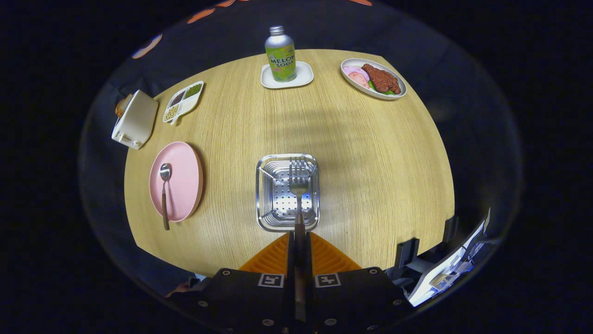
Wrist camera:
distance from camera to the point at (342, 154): 11.8 in
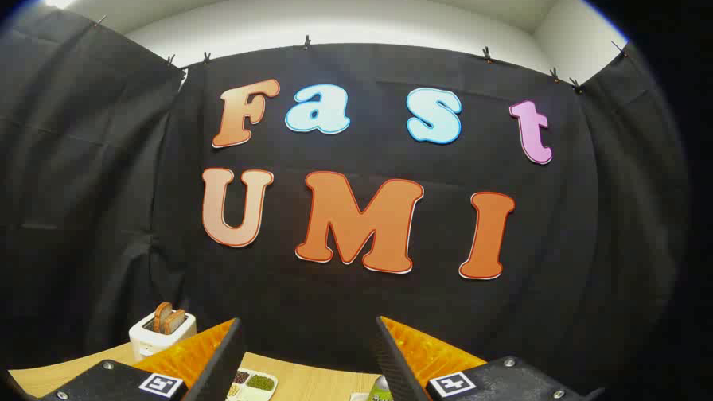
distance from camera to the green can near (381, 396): 16.2 in
